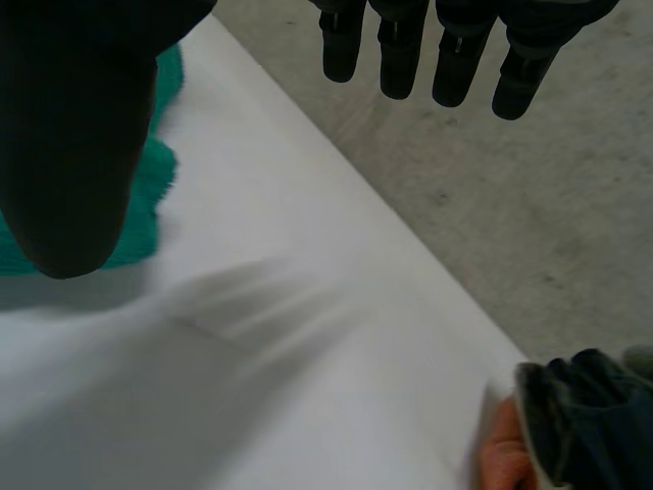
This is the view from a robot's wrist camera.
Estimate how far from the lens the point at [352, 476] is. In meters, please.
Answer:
approximately 0.230m
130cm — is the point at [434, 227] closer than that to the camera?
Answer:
yes
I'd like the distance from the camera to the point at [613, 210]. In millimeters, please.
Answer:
approximately 551mm
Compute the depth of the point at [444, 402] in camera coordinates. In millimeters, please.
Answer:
approximately 355mm
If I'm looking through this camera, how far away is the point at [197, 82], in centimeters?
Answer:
approximately 48.6cm
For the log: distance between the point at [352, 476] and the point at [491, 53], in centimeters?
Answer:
approximately 60.1cm
